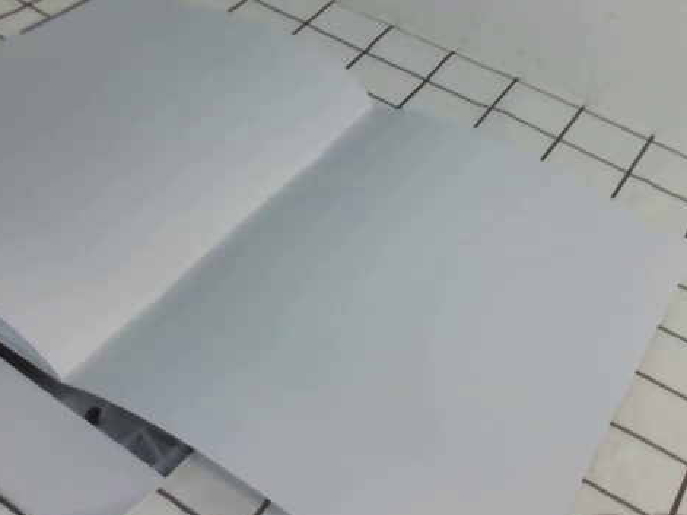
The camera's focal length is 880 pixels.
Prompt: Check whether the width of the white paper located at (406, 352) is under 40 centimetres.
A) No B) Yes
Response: B) Yes

